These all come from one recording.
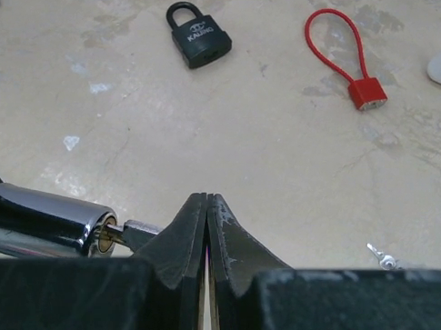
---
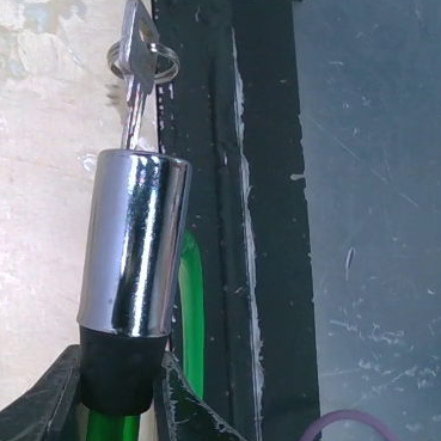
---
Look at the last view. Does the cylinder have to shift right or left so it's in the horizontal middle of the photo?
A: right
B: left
A
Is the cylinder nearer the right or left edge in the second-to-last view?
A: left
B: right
A
